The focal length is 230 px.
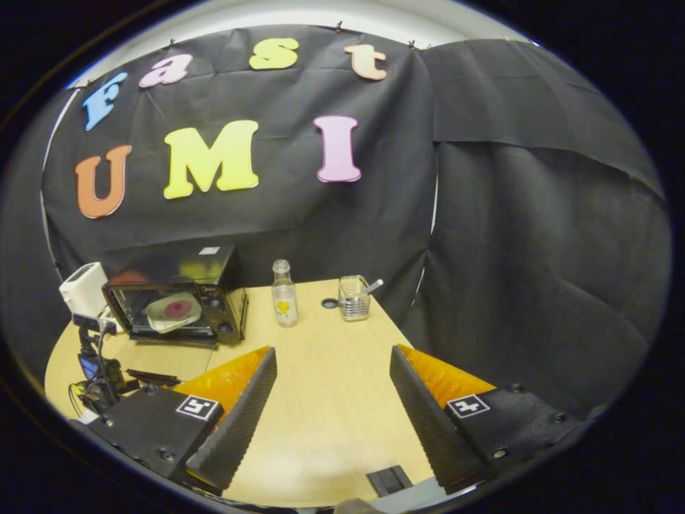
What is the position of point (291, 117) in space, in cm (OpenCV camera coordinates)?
(-16.6, -54.9, 63.3)

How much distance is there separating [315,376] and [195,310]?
0.324 m

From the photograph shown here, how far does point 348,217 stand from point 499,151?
0.600m

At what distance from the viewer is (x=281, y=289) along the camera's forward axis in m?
0.506

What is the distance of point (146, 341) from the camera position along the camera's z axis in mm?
390

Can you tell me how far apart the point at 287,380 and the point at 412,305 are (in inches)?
32.95

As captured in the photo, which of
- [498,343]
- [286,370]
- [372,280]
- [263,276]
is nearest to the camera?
[286,370]

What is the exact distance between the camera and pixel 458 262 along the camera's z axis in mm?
780

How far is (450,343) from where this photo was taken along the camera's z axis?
81.2 centimetres

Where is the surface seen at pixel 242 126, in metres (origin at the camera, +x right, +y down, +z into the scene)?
(-0.332, -0.510, 0.602)

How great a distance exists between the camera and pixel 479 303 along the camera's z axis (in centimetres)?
67.7

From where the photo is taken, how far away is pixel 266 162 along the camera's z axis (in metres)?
0.674

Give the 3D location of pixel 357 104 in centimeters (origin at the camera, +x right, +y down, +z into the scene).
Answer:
(6.5, -63.6, 65.9)

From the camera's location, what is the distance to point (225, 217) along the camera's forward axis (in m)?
0.700

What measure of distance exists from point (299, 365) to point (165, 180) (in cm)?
78.6

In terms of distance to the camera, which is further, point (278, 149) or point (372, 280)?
point (372, 280)

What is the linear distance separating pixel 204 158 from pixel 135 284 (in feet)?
1.718

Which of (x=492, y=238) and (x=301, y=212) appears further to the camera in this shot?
(x=301, y=212)

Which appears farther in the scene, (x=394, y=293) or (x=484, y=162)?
(x=394, y=293)

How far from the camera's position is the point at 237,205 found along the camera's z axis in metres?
0.698

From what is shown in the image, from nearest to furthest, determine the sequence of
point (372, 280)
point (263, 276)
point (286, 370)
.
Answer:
point (286, 370), point (263, 276), point (372, 280)

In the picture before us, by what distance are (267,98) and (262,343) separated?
87.2cm

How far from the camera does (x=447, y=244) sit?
2.732 feet
